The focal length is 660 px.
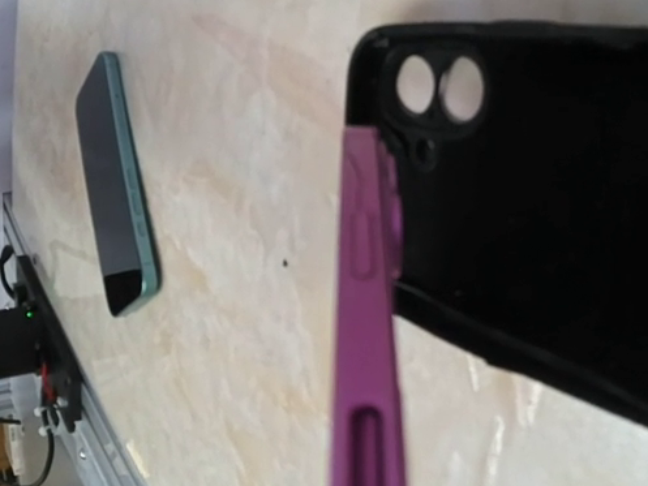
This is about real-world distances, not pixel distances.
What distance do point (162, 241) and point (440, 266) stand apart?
0.657ft

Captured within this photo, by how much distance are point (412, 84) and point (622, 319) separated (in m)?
0.085

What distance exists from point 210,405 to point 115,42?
212 mm

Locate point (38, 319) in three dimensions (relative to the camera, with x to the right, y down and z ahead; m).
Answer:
(-0.257, 0.070, 0.573)

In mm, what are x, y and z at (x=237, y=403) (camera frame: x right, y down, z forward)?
(-38, 70, 288)

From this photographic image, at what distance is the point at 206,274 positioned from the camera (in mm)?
298

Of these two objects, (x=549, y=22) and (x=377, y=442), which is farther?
(x=549, y=22)

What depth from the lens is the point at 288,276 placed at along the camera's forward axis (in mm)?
241

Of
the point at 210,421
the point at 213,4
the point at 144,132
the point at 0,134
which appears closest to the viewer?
the point at 213,4

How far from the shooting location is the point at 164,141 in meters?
0.320

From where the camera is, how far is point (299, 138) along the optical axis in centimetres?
22.6

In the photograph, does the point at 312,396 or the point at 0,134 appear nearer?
the point at 312,396

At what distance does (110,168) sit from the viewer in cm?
36.5

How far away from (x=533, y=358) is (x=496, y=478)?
0.043m

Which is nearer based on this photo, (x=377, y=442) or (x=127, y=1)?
(x=377, y=442)

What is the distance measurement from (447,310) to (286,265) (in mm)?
85

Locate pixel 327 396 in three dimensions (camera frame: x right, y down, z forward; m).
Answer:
(0.001, 0.054, 0.230)

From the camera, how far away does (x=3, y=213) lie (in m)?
0.730

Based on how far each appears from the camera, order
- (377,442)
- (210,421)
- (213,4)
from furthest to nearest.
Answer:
(210,421) > (213,4) > (377,442)

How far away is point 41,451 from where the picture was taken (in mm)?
719

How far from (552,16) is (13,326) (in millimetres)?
549

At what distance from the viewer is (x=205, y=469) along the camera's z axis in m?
0.330

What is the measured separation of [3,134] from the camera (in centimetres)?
69.8
